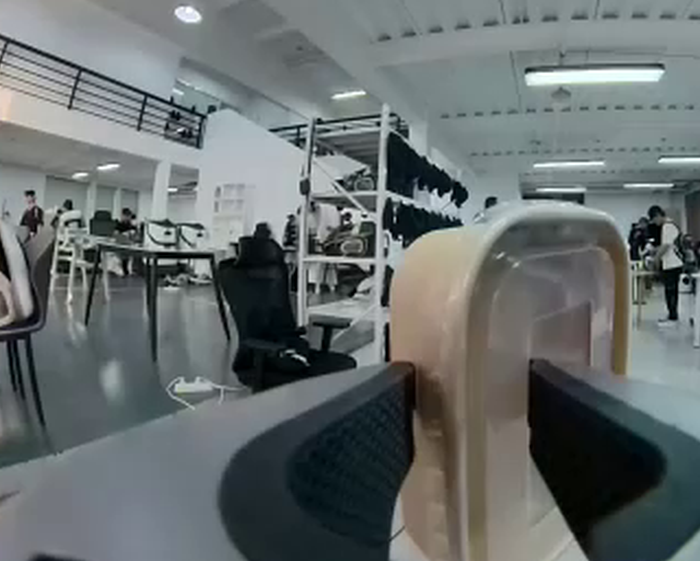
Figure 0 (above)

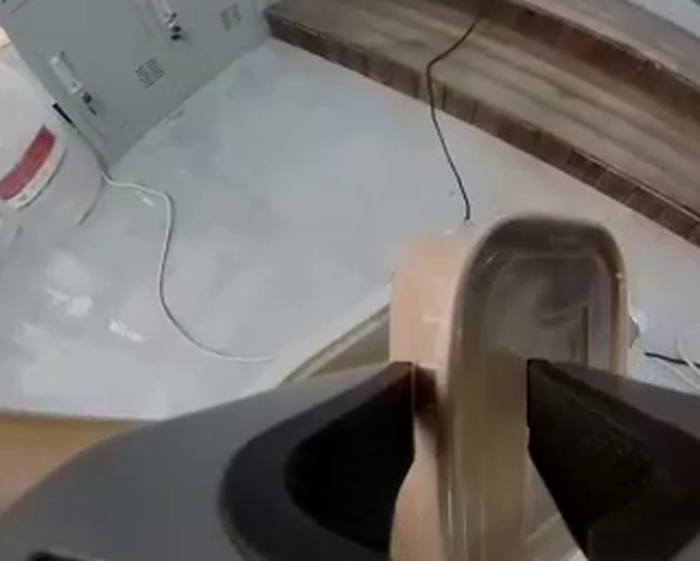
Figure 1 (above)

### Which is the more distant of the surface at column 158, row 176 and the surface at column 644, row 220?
The surface at column 158, row 176

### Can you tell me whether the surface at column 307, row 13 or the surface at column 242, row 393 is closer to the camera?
The surface at column 242, row 393

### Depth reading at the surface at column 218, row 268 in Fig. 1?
0.75 meters

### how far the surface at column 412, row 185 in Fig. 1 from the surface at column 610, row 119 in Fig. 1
0.52 meters

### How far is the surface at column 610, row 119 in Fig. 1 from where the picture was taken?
0.55 meters

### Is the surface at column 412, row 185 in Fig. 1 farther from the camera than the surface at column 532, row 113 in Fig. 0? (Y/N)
N

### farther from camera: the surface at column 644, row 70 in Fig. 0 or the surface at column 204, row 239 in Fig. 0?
The surface at column 204, row 239 in Fig. 0

